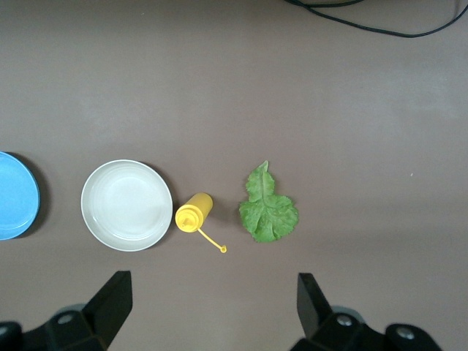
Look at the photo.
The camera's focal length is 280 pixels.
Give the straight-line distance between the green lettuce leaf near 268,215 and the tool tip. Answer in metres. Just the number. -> 0.434
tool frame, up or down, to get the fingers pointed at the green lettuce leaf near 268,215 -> down
